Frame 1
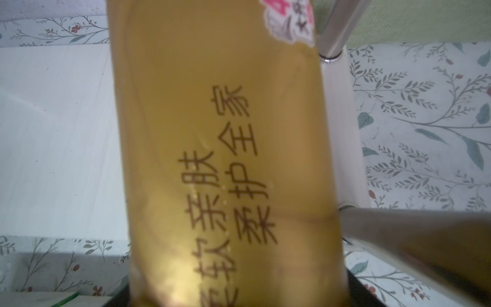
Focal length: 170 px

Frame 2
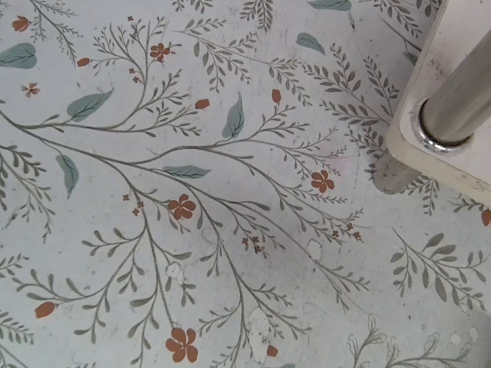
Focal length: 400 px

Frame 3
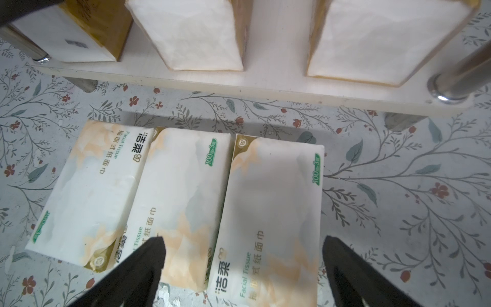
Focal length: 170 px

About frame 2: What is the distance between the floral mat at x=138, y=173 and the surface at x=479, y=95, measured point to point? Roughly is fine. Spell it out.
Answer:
one hundred eighty-three millimetres
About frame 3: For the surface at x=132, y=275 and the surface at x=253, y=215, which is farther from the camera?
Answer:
the surface at x=253, y=215
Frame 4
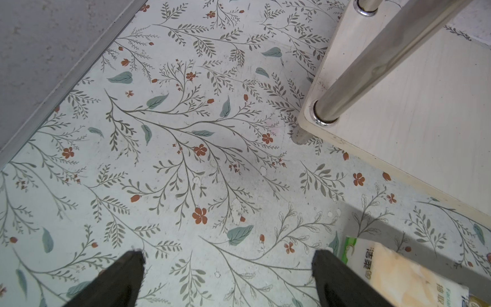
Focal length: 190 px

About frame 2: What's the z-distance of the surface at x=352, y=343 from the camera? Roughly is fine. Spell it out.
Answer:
two hundred nineteen millimetres
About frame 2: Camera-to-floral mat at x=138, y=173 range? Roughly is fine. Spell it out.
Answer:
two hundred forty-seven millimetres
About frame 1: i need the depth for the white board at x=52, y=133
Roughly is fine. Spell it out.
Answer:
one hundred eighty millimetres
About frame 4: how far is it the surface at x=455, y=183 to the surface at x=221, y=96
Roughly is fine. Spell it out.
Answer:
two hundred sixty-three millimetres
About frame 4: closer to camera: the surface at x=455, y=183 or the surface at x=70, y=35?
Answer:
the surface at x=455, y=183
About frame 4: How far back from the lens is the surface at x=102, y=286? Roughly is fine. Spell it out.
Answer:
sixty-three millimetres
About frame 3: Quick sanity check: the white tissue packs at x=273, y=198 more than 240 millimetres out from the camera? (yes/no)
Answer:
no
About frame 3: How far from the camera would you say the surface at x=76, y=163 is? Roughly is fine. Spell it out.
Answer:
one hundred eighty-five millimetres
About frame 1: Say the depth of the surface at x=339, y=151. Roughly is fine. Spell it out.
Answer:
one hundred fifty-five millimetres
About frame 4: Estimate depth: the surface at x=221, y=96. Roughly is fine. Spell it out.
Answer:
two hundred sixty-two millimetres
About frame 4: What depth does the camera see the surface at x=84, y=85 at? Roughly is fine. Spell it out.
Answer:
two hundred forty millimetres
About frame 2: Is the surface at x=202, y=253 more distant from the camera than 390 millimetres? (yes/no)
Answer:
no
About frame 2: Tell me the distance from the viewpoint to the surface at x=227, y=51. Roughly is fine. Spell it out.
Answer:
two hundred eighty-one millimetres
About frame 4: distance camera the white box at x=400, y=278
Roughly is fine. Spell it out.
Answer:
one hundred seventy-three millimetres
